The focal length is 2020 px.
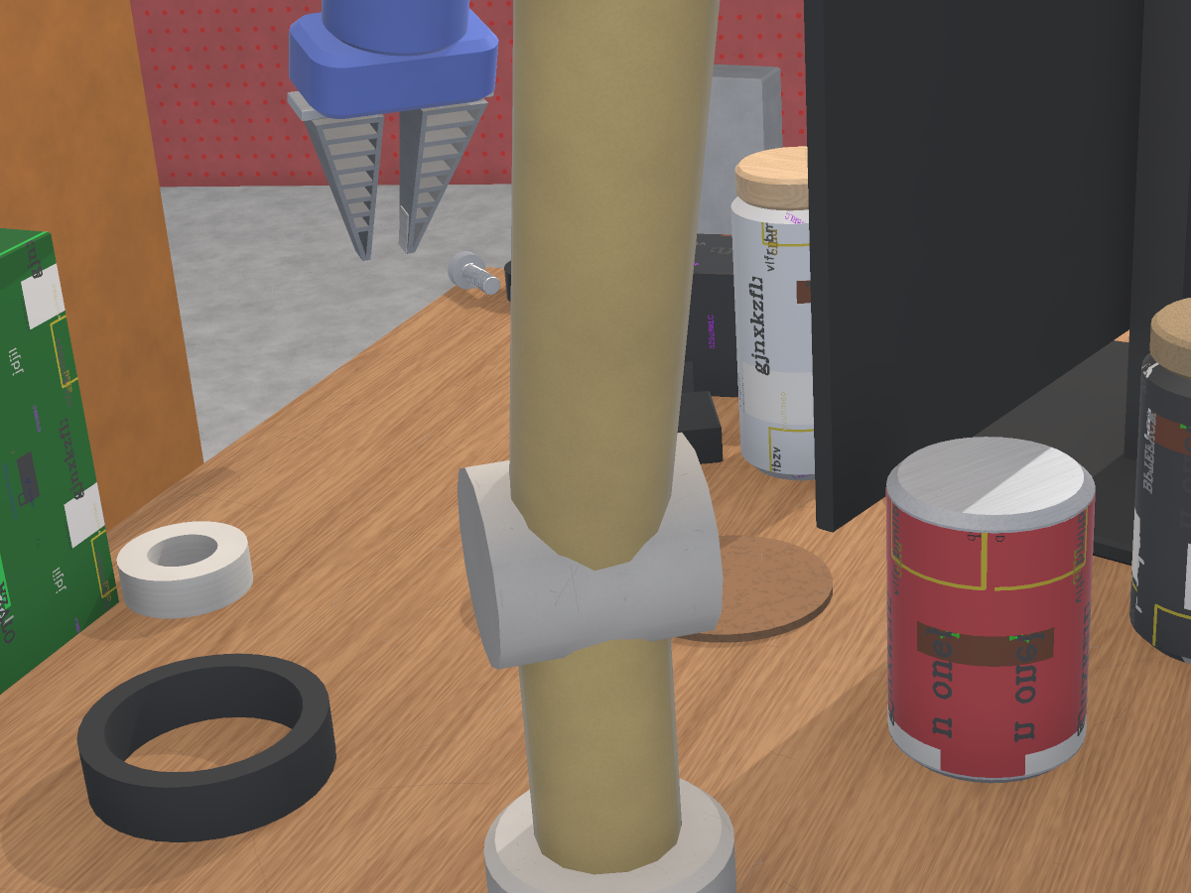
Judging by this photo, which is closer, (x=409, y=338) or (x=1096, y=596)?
(x=1096, y=596)

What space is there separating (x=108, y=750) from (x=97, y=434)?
5.526 feet

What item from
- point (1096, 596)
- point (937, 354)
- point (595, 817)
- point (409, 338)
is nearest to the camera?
point (595, 817)

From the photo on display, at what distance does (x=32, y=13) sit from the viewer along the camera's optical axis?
2.20 meters

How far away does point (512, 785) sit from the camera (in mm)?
761

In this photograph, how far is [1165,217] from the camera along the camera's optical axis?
0.90 meters

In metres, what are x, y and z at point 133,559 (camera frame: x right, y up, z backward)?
(-0.209, -0.051, -0.914)

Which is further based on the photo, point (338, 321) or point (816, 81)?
point (338, 321)

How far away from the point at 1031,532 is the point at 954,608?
0.131 ft

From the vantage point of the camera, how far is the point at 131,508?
2.46 metres

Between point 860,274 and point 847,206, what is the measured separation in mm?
30

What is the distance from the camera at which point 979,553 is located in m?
0.70

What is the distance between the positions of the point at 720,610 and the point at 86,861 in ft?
0.90

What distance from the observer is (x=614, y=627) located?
1.990 ft

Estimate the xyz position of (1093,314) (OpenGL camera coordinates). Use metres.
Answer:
(0.224, 0.060, -0.906)

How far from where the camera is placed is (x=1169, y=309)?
31.01 inches

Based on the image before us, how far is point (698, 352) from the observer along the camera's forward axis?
3.546ft

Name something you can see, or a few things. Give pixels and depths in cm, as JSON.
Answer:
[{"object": "can", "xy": [989, 607], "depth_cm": 70.7}]
